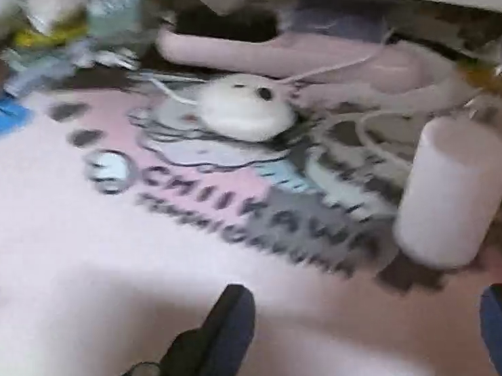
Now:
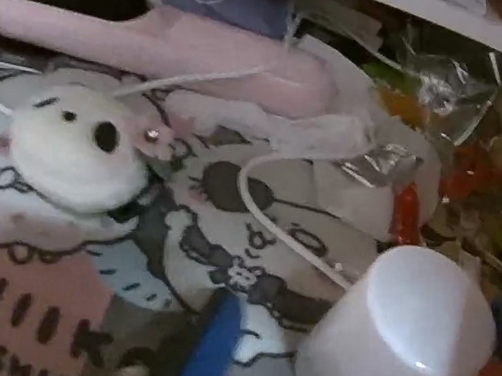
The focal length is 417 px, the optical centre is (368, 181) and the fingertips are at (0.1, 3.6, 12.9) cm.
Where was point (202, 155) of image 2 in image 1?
[331, 118]
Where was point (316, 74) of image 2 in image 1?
[409, 61]
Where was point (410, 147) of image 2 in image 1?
[487, 103]
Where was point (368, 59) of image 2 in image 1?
[456, 55]
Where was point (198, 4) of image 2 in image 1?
[316, 29]
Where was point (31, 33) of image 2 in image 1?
[195, 58]
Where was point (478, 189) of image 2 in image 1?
out of view
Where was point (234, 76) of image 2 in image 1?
[347, 65]
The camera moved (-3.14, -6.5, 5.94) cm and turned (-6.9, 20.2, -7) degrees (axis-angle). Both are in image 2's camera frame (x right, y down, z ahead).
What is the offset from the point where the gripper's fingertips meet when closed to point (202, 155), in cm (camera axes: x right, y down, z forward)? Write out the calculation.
Same point in image 1: (331, 118)
Lens distortion: small
With the camera's turn undone = (331, 118) rotated by (6.9, -20.2, 7) degrees = (181, 42)
Parallax in y = 42 - 155 = -113 px
Pixels from centre = 42 - 181 = -139 px
Depth = (focal length * move down - pixels from centre * move ahead) / parallax = (417 * (-6.5) - (-139) * 5.94) / (-113) = (-2710.5 - (-825.66)) / (-113) = -1884.84 / (-113) = 16.7 cm
Right of the camera: about -7.0 cm
Down from the camera: about -1.1 cm
From the fingertips = (right, down, depth) - fingertips = (-7.0, -1.1, 16.7) - (0.1, 3.6, 12.9) = (-7.1, -4.7, 3.8) cm
Is that point where the fingertips would close? no
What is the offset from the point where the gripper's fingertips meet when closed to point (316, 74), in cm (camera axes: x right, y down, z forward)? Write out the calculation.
Same point in image 1: (409, 61)
Lens distortion: small
With the camera's turn undone = (409, 61) rotated by (6.9, -20.2, 7) degrees = (277, -2)
Parallax in y = -2 - 74 = -76 px
Pixels from centre = -2 - 181 = -183 px
Depth = (focal length * move down - pixels from centre * move ahead) / parallax = (417 * (-6.5) - (-183) * 5.94) / (-76) = (-2710.5 - (-1087.02)) / (-76) = -1623.48 / (-76) = 21.4 cm
Right of the camera = (x - centre x) * depth / focal length = (316 - 368) * 21.4 / 417 = -2.7 cm
Down from the camera = (y - centre y) * depth / focal length = (74 - 181) * 21.4 / 417 = -5.5 cm
From the fingertips = (right, down, depth) - fingertips = (-2.7, -5.5, 21.4) - (0.1, 3.6, 12.9) = (-2.8, -9.1, 8.5) cm
Is that point where the fingertips would close? no
